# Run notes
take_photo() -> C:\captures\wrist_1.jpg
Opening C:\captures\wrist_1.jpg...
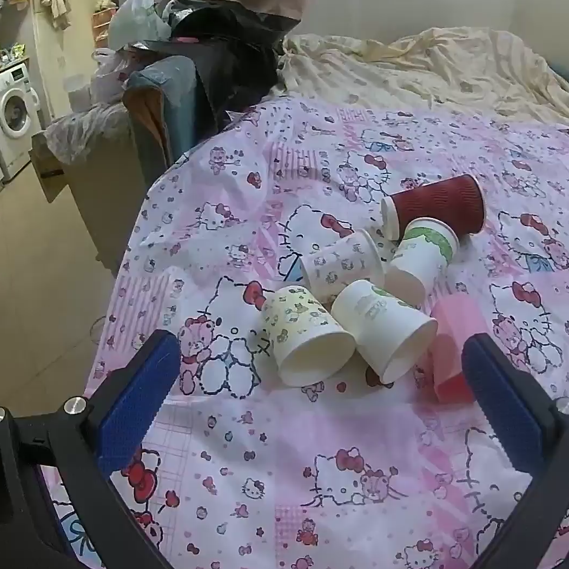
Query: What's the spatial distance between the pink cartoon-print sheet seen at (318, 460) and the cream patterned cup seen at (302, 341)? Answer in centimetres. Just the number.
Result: 10.2
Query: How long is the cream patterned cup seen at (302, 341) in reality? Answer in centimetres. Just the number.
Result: 9.0
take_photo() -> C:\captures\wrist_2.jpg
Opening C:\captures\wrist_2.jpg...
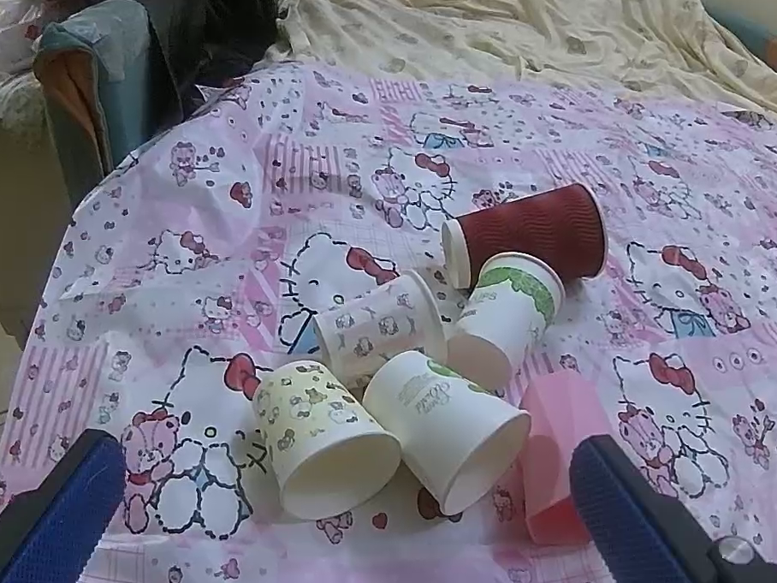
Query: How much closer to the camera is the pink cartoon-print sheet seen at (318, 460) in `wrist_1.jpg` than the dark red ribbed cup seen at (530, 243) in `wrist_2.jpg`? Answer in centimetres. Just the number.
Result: 18.2
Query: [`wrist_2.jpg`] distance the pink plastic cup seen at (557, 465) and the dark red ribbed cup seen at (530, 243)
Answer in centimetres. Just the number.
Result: 20.1
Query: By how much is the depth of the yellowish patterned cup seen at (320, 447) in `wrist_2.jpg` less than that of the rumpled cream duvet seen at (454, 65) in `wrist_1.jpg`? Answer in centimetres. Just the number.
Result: 96.9
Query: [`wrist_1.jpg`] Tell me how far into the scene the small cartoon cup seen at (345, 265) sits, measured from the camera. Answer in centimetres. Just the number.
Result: 32.4
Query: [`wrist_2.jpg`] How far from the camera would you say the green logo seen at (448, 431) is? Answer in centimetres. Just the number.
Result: 26.1
